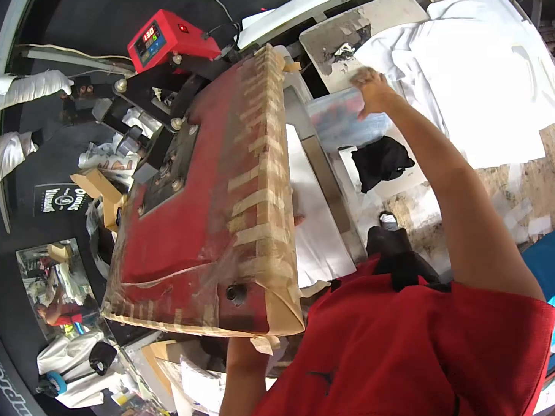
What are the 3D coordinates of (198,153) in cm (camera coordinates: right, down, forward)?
(-10.8, -7.3, 30.0)

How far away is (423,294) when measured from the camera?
9.80 inches

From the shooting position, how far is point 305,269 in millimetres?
566

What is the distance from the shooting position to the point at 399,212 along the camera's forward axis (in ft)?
4.063

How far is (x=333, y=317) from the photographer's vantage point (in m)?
0.369

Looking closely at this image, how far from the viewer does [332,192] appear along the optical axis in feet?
1.634

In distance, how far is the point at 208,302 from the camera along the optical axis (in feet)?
0.576

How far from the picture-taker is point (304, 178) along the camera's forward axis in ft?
1.696

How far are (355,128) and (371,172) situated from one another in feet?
0.412

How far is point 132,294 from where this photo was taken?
0.870 feet

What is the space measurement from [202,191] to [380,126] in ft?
1.604

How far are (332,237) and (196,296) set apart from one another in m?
0.386

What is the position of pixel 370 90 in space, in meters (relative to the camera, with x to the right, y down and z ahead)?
(0.206, -0.267, 0.453)

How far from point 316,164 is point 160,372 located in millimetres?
2018

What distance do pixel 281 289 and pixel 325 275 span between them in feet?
1.388

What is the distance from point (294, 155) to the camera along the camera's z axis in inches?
20.27

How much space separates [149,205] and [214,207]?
0.176m

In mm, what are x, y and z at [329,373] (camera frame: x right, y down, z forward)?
(61, 210, 238)
